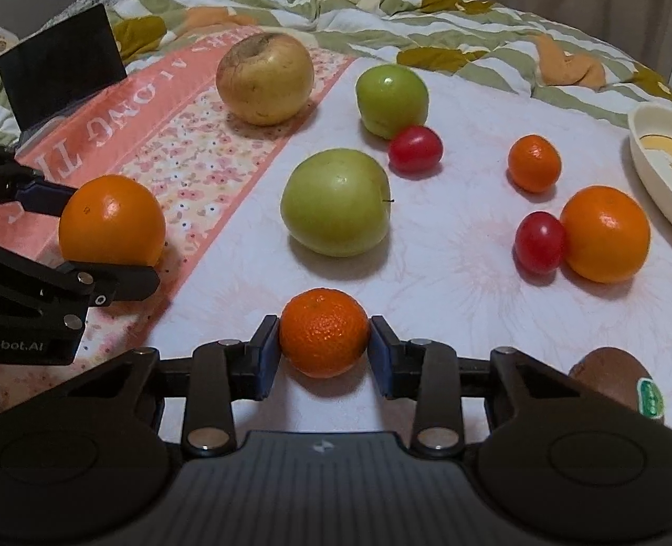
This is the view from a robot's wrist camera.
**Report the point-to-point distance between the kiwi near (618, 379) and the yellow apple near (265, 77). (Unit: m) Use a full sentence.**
Measured in 3D, the distance from the kiwi near (618, 379) to the yellow apple near (265, 77) is 0.26 m.

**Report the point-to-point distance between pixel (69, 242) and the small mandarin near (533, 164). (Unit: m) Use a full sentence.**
Measured in 3D, the distance from pixel (69, 242) to the small mandarin near (533, 164) is 0.26 m.

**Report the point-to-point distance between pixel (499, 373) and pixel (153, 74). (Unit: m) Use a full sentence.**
Measured in 3D, the distance from pixel (499, 373) to pixel (153, 74) is 0.37 m.

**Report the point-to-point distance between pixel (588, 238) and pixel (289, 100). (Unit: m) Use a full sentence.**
Measured in 3D, the distance from pixel (588, 238) to pixel (289, 100) is 0.21 m.

